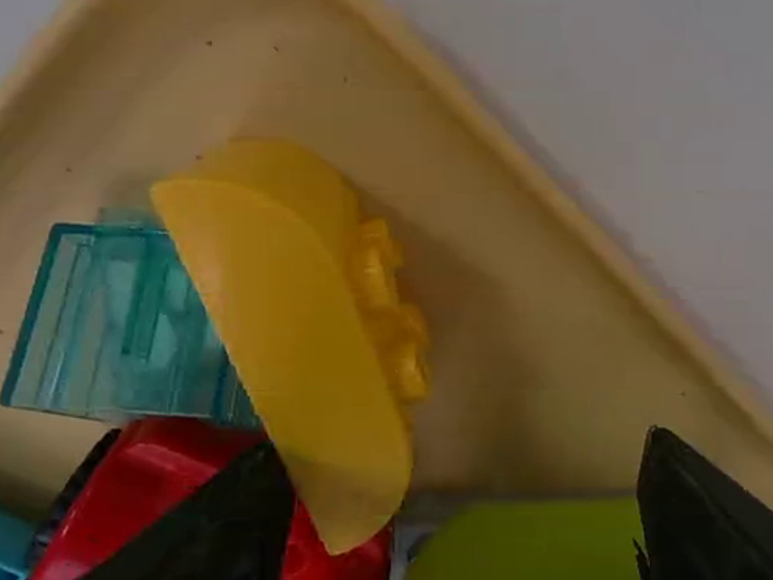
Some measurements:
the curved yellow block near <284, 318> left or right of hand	Left
